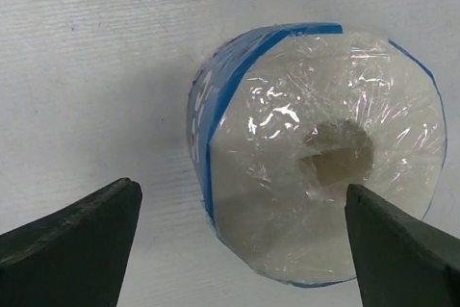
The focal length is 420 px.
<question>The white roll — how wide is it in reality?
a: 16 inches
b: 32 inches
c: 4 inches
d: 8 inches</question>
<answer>c</answer>
